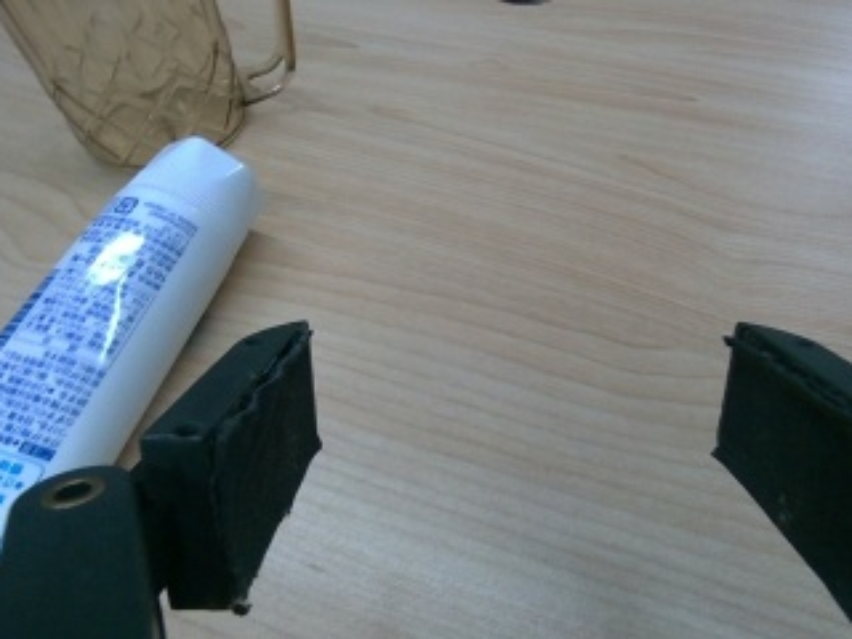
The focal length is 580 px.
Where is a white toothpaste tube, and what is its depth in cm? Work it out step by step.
Position in the image: (38, 414)
Endpoints: (9, 324), (131, 427)
Size in pixels = √((131 - 9)² + (427 - 324)²) = 160 px
Actual size ≈ 4.1 cm
Distance from the camera = focal length × actual size / size in pixels = 580 × 4.1 / 160 = 14.9 cm
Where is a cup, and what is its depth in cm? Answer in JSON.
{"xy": [145, 83], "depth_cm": 22.2}
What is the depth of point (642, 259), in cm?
20.6
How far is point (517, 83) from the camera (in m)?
0.283
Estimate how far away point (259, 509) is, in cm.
7.6
